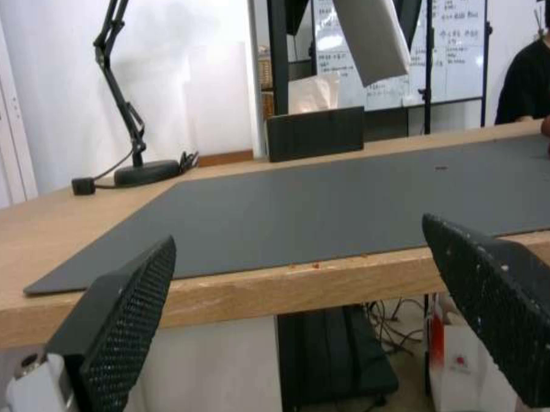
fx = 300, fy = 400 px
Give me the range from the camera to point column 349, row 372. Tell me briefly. 115.8 cm from the camera.
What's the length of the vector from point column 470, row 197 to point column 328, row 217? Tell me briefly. About 14.7 cm, straight-line.
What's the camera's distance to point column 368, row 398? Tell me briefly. 110.6 cm, roughly.
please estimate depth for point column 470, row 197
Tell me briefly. It's about 30.5 cm away.
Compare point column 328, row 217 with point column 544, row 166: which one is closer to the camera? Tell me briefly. Point column 328, row 217 is closer.
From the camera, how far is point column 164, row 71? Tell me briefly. 80.2 cm from the camera.
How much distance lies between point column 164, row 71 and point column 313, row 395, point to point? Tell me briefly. My estimate is 96.2 cm.
